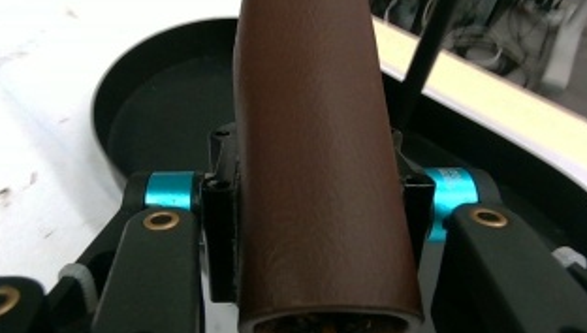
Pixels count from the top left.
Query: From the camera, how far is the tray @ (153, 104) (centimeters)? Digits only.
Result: 25.9
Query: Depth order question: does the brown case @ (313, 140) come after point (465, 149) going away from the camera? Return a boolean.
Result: false
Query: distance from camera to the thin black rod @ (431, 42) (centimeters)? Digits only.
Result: 20.4
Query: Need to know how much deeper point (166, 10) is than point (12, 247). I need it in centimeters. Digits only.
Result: 14.2
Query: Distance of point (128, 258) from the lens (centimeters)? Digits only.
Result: 6.5
